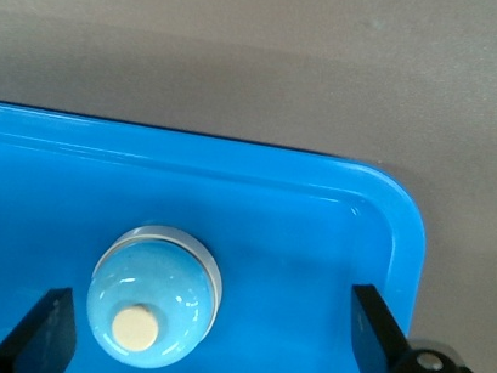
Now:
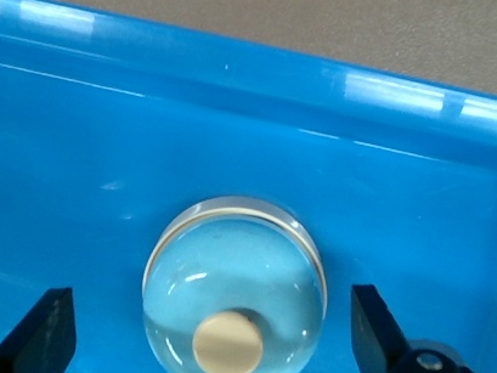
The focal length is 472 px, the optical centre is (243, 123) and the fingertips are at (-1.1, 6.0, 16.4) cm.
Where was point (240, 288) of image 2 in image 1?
[144, 289]
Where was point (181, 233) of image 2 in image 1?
[114, 252]
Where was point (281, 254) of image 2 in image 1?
[173, 265]
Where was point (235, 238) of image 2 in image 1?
[142, 257]
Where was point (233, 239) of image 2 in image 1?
[141, 257]
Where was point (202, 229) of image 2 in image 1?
[124, 250]
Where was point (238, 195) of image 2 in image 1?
[157, 224]
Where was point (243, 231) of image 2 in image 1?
[148, 251]
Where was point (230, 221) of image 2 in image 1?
[142, 244]
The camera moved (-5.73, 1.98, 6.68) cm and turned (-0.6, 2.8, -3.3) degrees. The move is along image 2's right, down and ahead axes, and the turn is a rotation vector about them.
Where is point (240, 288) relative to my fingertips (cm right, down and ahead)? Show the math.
Same point in image 1: (144, 289)
Lens distortion: small
Corrected for the turn = (144, 289) rotated by (0.6, -2.8, 3.3) degrees = (111, 279)
Shift in x = 111 - 240 = -129 px
Pixels from centre = 111 - 243 = -132 px
Depth = (focal length * move right - pixels from centre * move ahead) / shift = (472 * (-5.73) - (-132) * 6.68) / (-129) = (-2704.56 - (-881.76)) / (-129) = -1822.8 / (-129) = 14.1 cm
Right of the camera = (x - centre x) * depth / focal length = (240 - 243) * 14.1 / 472 = -0.1 cm
Down from the camera = (y - centre y) * depth / focal length = (288 - 123) * 14.1 / 472 = 4.9 cm
From the fingertips = (right, down, depth) - fingertips = (-0.1, 4.9, 14.1) - (-1.1, 6.0, 16.4) = (1.0, -1.1, -2.3) cm
Between the fingers? maybe
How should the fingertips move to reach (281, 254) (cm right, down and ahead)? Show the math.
Same point in image 1: (173, 265)
Lens distortion: small
Corrected for the turn = (173, 265) rotated by (0.6, -2.8, 3.3) degrees = (142, 256)
Shift in x = 142 - 281 = -139 px
Pixels from centre = 142 - 243 = -101 px
Depth = (focal length * move right - pixels from centre * move ahead) / shift = (472 * (-5.73) - (-101) * 6.68) / (-139) = (-2704.56 - (-674.68)) / (-139) = -2029.88 / (-139) = 14.6 cm
Right of the camera = (x - centre x) * depth / focal length = (281 - 243) * 14.6 / 472 = 1.2 cm
Down from the camera = (y - centre y) * depth / focal length = (254 - 123) * 14.6 / 472 = 4.1 cm
From the fingertips = (right, down, depth) - fingertips = (1.2, 4.1, 14.6) - (-1.1, 6.0, 16.4) = (2.3, -1.9, -1.8) cm
Between the fingers? no
